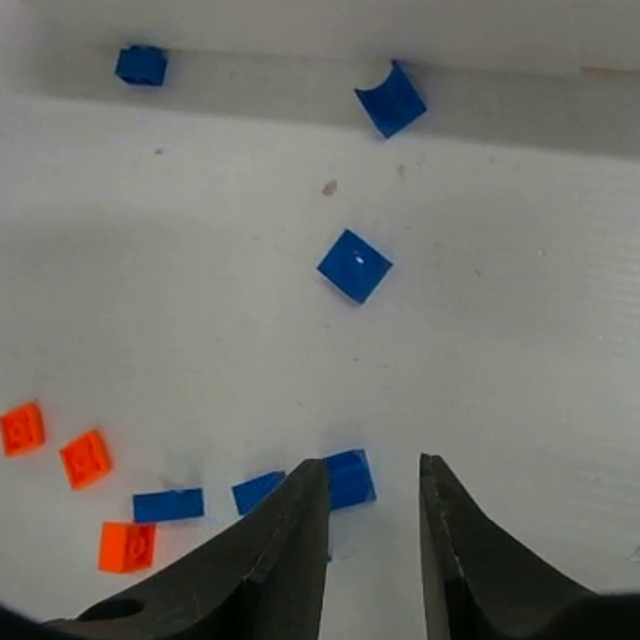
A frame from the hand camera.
1. Seen by the camera, which item is not farther left, the square orange lego seen at (85, 456) or the blue lego seen at (352, 264)?
the blue lego
2. A tight bounding box around the square orange lego seen at (85, 456) must grow to also include the blue lego seen at (352, 264). Which side edge has to be pushed outward, the left or right one?
right
